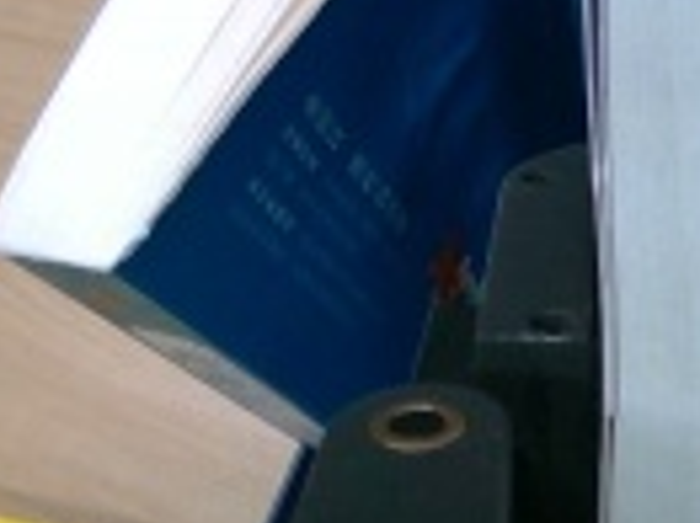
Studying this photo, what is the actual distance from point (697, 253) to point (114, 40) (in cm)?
16.0

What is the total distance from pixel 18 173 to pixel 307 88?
51mm

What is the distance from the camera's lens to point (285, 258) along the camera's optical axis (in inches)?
9.32

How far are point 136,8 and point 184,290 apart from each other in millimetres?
53

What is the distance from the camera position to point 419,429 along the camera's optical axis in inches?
2.98

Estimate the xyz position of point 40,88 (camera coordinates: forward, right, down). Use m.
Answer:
(0.571, -0.138, -0.081)

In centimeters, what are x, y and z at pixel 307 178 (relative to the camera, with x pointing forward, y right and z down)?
(23.2, -0.7, -1.6)

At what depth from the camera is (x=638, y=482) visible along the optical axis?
0.247 ft

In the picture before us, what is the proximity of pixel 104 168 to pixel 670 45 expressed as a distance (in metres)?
0.139

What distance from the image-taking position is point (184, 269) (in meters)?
0.214

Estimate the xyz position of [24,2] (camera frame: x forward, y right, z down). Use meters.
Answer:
(0.600, -0.154, -0.127)

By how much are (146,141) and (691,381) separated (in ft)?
0.479

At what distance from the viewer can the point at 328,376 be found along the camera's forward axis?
264 millimetres

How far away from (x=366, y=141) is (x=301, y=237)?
0.079 ft

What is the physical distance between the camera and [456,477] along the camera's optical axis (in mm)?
69

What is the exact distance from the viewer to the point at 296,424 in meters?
0.286

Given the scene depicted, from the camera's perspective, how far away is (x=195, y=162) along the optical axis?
204 millimetres

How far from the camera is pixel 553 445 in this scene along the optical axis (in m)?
0.082
